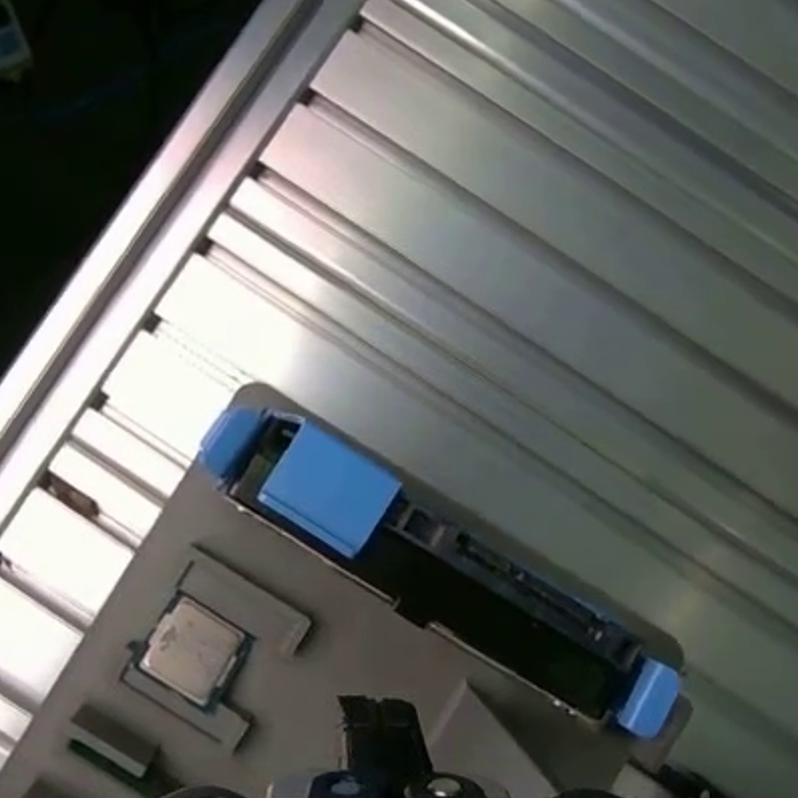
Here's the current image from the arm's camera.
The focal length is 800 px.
[request] With the gripper opened to 0.05 m, will the processor chip near (195,648) fit between the fingers? Reply YES or NO.
[reply] YES
[request] Tell me the distance from the camera to the processor chip near (195,648).
[reply] From the viewpoint of this photo, the processor chip near (195,648) is 0.315 m away.
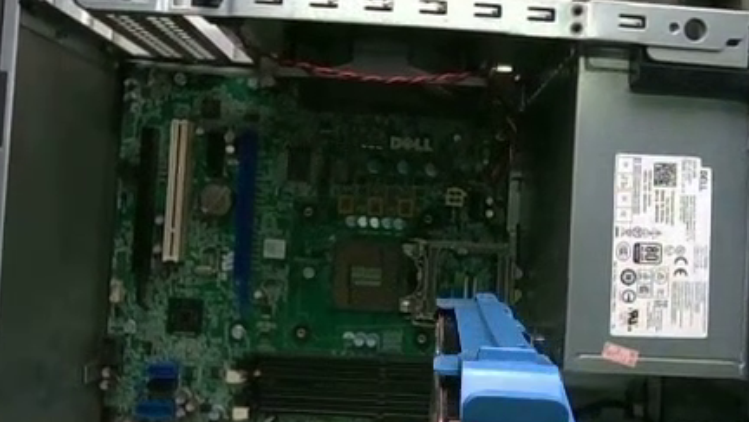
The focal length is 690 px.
[request] Tell me the distance from the camera to the processor chip near (368,271).
[reply] From the viewpoint of this photo, the processor chip near (368,271) is 0.425 m away.
